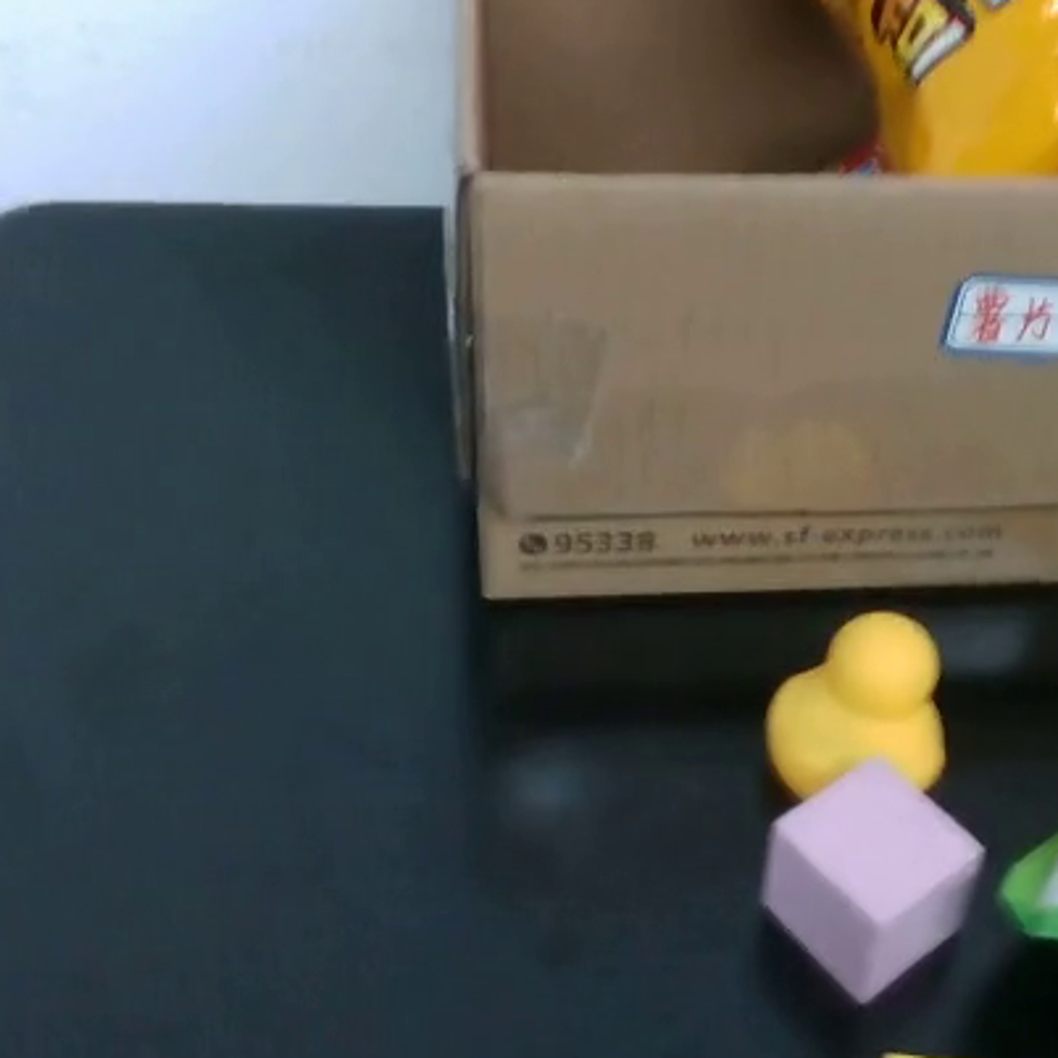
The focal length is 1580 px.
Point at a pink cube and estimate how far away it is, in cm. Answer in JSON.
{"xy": [872, 872], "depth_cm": 37.5}
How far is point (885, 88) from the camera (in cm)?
43.4
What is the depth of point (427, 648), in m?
0.459
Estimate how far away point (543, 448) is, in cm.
42.6
